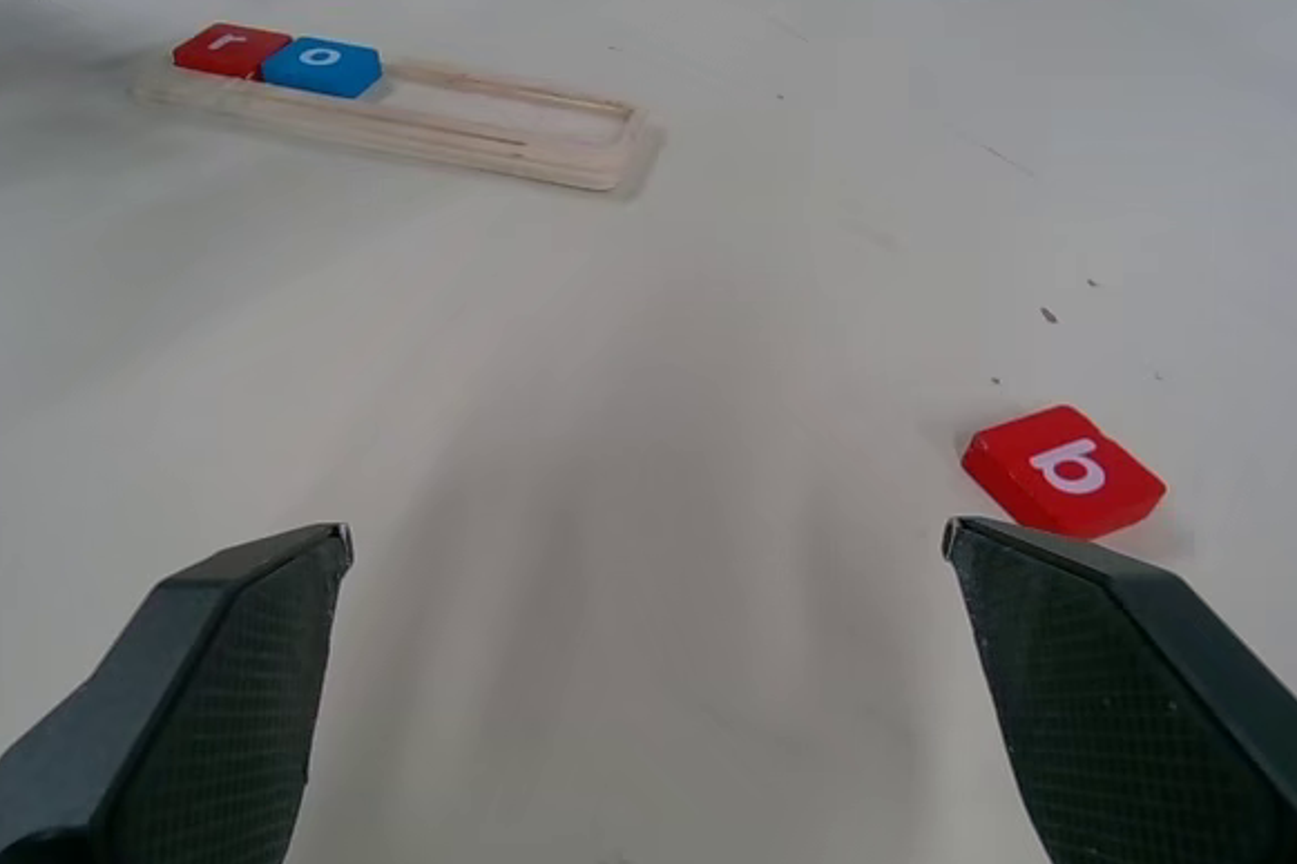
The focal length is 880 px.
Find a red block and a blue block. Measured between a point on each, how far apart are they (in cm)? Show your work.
Red block: at (1061, 478), depth: about 18.9 cm
Blue block: at (318, 65), depth: about 29.9 cm
Offset in the image plane: about 24.5 cm
Depth offset = 29.9 - 18.9 = 11.0 cm
Distance = sqrt(offset in the image plane^2 + depth offset^2) = sqrt(24.5^2 + 11.0^2) = 26.9 cm
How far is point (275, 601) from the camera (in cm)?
8.0
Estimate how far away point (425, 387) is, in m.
0.213
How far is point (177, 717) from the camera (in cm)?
6.2
